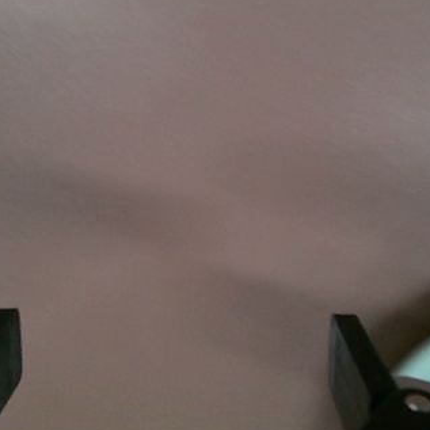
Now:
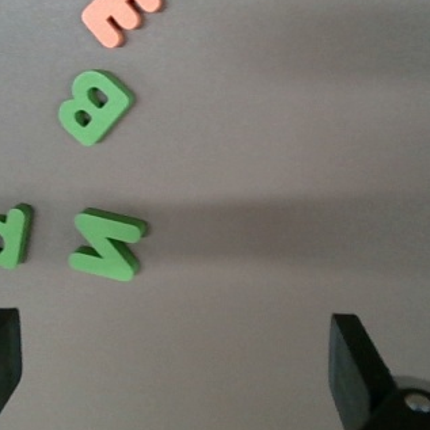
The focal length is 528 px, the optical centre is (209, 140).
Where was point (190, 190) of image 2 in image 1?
out of view
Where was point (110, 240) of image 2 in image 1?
out of view
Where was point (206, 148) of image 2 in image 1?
out of view
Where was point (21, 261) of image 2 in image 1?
out of view
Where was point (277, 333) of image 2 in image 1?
out of view
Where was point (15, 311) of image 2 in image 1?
on the gripper
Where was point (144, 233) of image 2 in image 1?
out of view
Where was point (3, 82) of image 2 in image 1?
out of view
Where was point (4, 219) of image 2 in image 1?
out of view
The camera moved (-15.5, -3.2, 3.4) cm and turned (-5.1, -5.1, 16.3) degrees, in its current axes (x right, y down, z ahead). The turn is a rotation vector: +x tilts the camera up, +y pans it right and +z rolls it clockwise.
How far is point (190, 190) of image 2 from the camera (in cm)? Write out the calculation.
In image 1: out of view, so can't triangulate
Depth by eye ≈ 24.7 cm
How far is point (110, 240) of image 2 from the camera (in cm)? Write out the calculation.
In image 1: out of view, so can't triangulate
Depth by eye ≈ 25.0 cm
